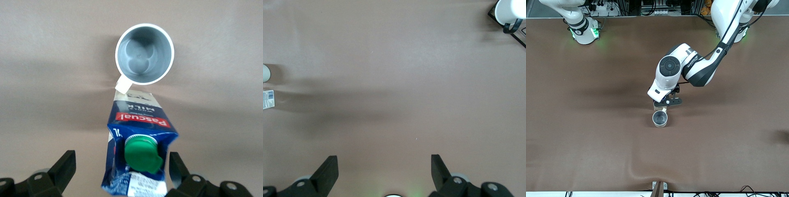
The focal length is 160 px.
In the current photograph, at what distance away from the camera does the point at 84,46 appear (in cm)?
30.2

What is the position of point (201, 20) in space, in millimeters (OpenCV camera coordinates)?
(128, -151, 297)

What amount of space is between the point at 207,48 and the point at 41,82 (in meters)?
0.337

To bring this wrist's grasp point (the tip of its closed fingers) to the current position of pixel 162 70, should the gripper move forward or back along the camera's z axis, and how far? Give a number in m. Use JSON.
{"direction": "forward", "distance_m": 0.079}

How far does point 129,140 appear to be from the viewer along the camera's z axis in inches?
5.76

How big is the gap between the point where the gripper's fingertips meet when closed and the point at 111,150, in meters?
0.018

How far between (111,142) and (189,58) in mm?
235

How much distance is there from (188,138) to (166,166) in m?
0.086

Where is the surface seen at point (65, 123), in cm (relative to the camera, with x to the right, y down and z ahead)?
(-14.5, 4.9, 34.0)

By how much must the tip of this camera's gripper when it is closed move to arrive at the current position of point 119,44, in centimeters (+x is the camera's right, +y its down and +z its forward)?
(-0.7, -13.8, 5.1)

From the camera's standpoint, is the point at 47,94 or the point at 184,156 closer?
the point at 47,94

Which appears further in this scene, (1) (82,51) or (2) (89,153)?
(2) (89,153)

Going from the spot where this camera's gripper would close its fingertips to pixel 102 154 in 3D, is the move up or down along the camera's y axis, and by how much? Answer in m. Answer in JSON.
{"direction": "down", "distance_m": 0.061}

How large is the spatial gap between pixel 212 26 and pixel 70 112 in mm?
330

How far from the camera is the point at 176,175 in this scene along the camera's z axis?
0.123 m

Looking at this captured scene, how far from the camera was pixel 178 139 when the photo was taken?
14.10 inches

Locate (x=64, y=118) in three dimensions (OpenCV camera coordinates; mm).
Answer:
(-145, 40, 338)

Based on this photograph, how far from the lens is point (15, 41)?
296 mm

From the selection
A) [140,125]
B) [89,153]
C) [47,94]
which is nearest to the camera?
[140,125]

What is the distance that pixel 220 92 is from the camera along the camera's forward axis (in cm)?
33.4

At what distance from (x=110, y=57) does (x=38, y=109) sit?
18.5 cm

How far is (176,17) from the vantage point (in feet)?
0.966

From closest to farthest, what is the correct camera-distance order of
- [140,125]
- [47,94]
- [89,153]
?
[140,125] → [47,94] → [89,153]

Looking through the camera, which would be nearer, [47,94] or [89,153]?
[47,94]

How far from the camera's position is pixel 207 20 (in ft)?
0.975

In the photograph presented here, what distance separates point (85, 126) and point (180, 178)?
266 millimetres

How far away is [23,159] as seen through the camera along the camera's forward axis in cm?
35.9
